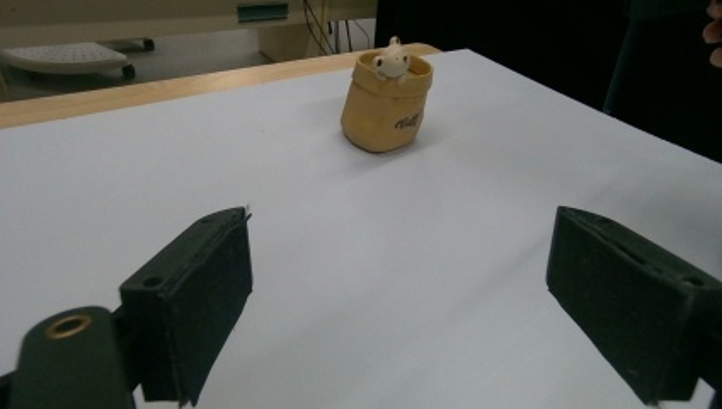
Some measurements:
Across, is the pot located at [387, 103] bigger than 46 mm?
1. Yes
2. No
1
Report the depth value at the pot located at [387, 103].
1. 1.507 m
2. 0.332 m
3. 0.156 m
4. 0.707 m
2
